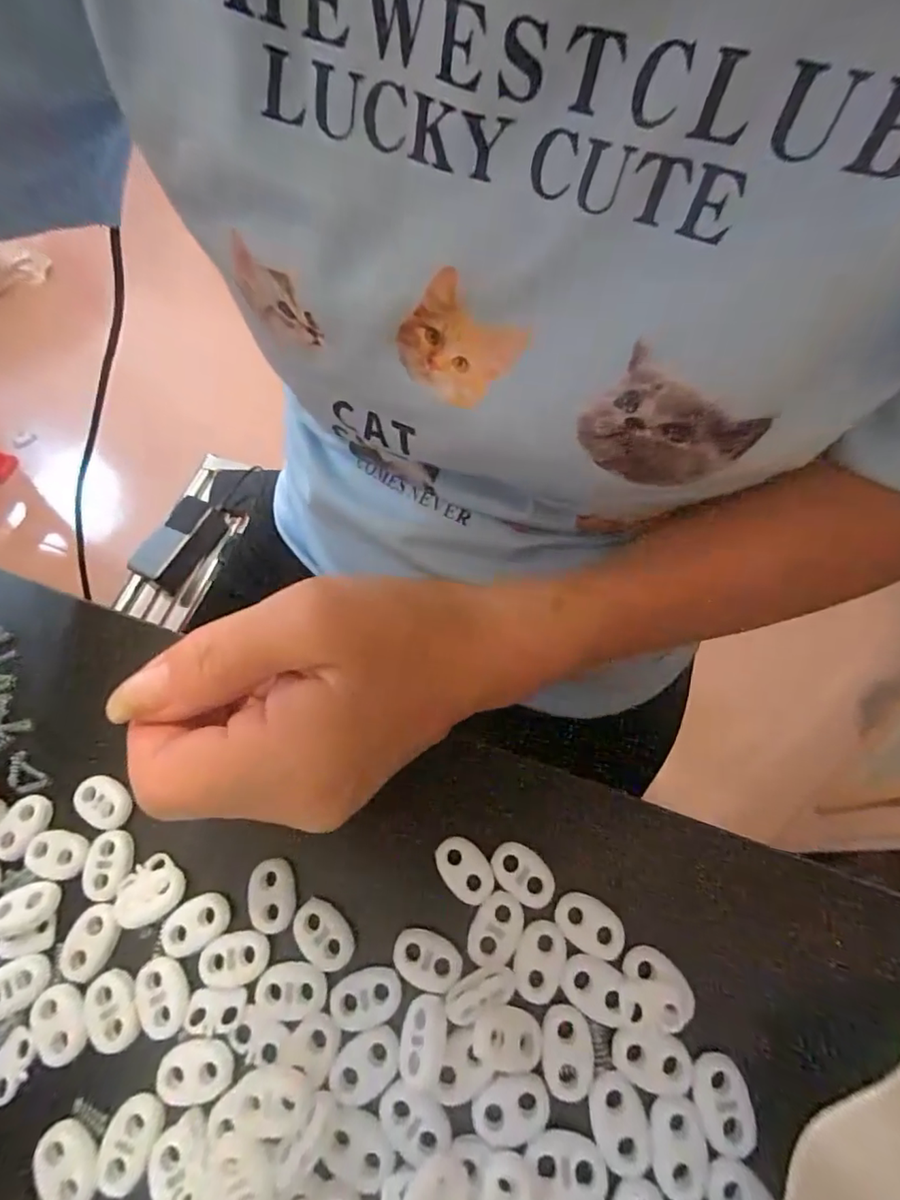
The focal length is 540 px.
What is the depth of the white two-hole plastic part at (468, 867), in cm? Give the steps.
Edge pixels: (442, 842), (487, 898)
True size ~ 2.5 cm
Apparent size = sqrt((487 - 442)**2 + (898 - 842)**2) = 72 px
Depth = focal length * true size / apparent size = 540 * 2.5 / 72 = 18.8 cm
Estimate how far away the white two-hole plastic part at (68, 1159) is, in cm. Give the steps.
Edge pixels: (64, 1119), (64, 1199)
True size ~ 2.3 cm
Apparent size = 1199 - 1119 = 80 px
Depth = focal length * true size / apparent size = 540 * 2.3 / 80 = 15.5 cm
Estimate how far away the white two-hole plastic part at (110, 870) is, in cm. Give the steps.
Edge pixels: (121, 830), (96, 902)
True size ~ 2.7 cm
Apparent size = sqrt((121 - 96)**2 + (902 - 830)**2) = 76 px
Depth = focal length * true size / apparent size = 540 * 2.7 / 76 = 19.2 cm
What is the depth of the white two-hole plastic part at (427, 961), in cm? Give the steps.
Edge pixels: (393, 960), (462, 960)
True size ~ 2.2 cm
Apparent size = 462 - 393 = 69 px
Depth = focal length * true size / apparent size = 540 * 2.2 / 69 = 17.2 cm
